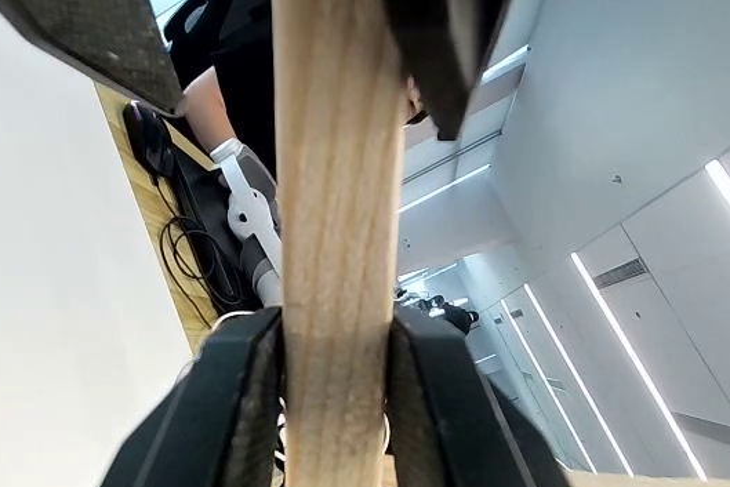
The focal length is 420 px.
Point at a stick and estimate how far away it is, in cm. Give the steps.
Pixel: (333, 265)
Endpoints: (283, 265), (395, 263)
Span in the image = sqrt((395 - 283)**2 + (265 - 263)**2) = 112 px
Actual span ~ 2.2 cm
Depth = focal length * actual span / span in the image = 420 * 2.2 / 112 = 8.3 cm
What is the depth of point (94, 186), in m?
0.386
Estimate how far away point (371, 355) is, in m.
0.088
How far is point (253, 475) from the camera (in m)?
0.068
